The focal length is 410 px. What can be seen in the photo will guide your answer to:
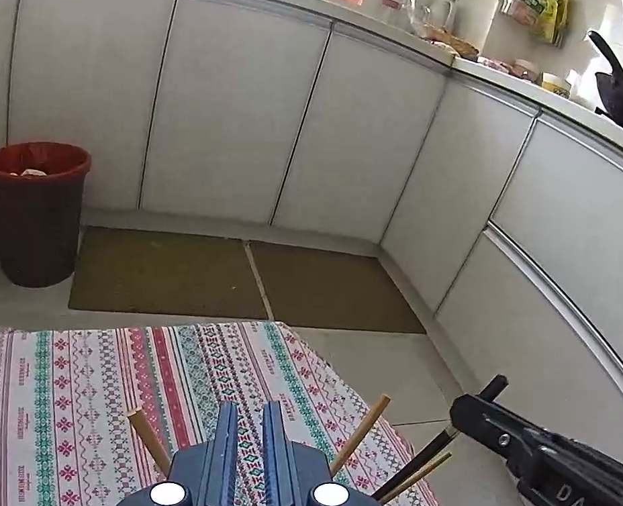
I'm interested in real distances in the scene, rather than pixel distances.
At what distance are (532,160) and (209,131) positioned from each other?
0.825 meters

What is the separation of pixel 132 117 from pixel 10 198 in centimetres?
39.3

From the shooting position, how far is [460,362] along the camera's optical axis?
105.2 cm

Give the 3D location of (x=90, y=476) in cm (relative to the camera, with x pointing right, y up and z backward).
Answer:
(-20.9, -21.1, -31.2)

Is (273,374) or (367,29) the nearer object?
(273,374)

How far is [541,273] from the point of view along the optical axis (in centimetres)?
83.1

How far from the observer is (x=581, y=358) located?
2.290 feet

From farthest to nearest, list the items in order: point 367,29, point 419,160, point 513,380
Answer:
point 419,160, point 367,29, point 513,380

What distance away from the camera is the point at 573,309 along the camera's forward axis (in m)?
0.739

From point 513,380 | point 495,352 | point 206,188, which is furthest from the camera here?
point 206,188

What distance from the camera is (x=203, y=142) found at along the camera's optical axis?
1.075m

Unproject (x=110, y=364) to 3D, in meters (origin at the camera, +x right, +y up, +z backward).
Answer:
(-0.234, -0.126, -0.430)

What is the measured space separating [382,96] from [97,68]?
30.78 inches

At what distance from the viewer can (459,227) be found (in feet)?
3.619

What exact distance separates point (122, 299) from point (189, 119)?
1.643 feet

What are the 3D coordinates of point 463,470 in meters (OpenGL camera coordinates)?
(0.364, -0.474, -0.804)

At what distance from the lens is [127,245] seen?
1.106m

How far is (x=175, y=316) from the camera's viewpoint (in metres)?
0.934

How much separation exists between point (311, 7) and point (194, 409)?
3.223 ft

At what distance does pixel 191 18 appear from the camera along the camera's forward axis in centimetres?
88.1

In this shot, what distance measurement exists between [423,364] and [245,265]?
23.24 inches

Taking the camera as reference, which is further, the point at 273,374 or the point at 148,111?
the point at 148,111

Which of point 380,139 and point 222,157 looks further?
point 380,139
